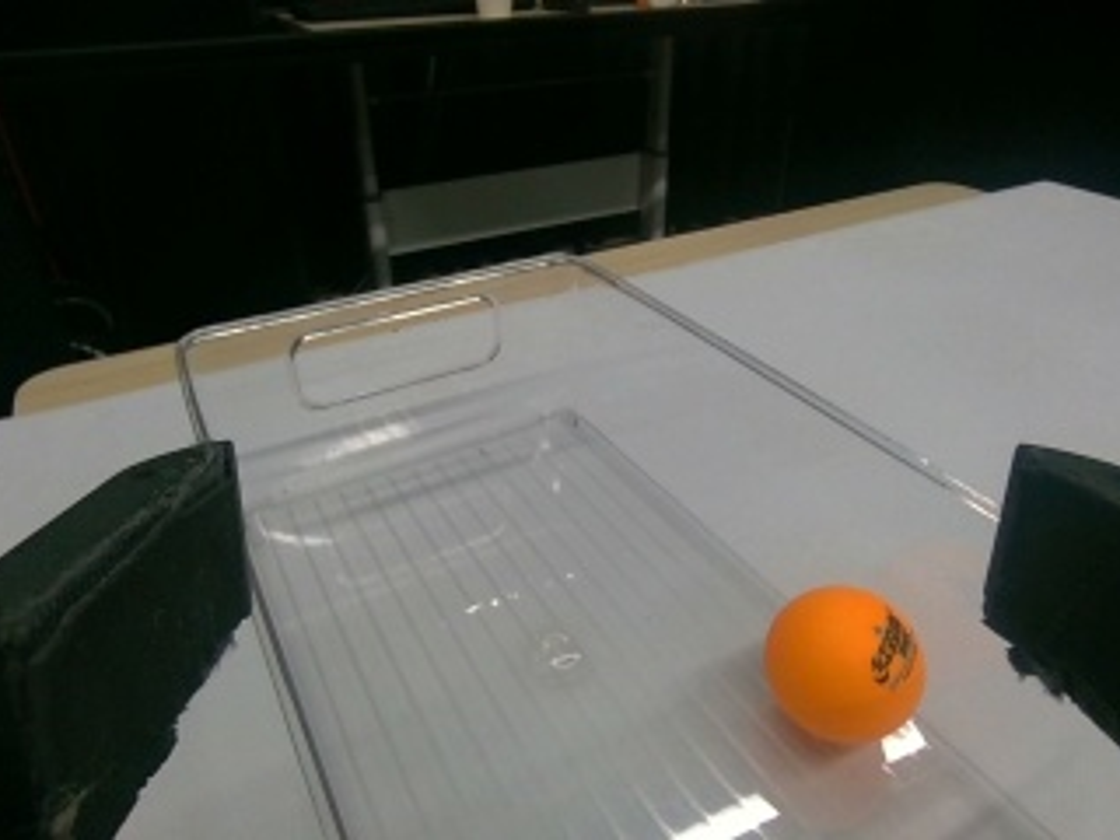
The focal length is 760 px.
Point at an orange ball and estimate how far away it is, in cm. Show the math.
Position in the image: (848, 663)
Endpoints: (764, 673), (925, 673)
Span in pixels = 925 - 764 = 161 px
Real span ≈ 3.9 cm
Depth = focal length × real span / span in pixels = 760 × 3.9 / 161 = 18.4 cm
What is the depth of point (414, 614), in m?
0.25
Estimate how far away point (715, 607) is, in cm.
25.3
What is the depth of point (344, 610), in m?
0.25
